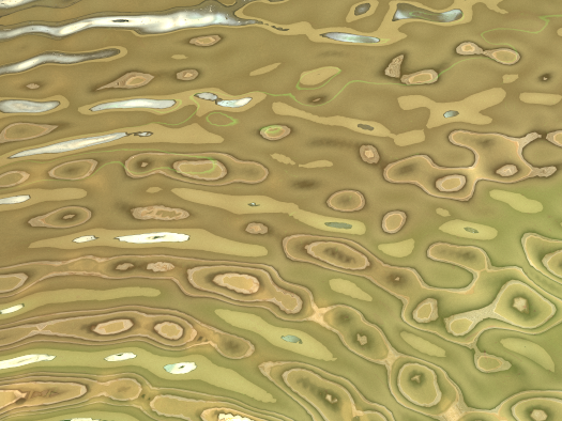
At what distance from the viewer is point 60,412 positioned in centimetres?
67

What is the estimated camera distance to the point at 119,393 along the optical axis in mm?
672

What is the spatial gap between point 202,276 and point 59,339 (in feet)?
0.36

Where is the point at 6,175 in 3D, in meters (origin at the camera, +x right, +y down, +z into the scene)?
(-0.22, -0.03, 0.80)

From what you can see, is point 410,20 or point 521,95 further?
point 410,20

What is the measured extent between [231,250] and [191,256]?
0.10 feet

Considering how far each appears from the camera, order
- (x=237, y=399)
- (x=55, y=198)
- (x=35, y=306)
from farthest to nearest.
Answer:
(x=55, y=198), (x=35, y=306), (x=237, y=399)

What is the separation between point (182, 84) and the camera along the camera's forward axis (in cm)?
84

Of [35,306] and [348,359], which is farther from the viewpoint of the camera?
[35,306]

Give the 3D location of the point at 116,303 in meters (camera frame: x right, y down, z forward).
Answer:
(-0.12, 0.07, 0.71)

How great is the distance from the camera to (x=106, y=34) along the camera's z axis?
88cm

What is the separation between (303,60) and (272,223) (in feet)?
0.60

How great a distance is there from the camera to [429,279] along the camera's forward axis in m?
0.70

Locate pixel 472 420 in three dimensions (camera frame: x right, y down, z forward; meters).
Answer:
(0.13, 0.14, 0.63)

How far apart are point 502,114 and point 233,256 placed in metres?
0.26

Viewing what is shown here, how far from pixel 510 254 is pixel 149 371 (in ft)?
0.89

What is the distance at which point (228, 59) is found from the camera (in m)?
0.85

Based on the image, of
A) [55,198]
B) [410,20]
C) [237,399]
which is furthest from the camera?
[410,20]

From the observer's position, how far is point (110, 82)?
0.85 meters

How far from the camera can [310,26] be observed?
2.85 feet

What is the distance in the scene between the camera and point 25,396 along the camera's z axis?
0.68m

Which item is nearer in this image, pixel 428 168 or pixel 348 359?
pixel 348 359

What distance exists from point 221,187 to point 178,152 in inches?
1.9
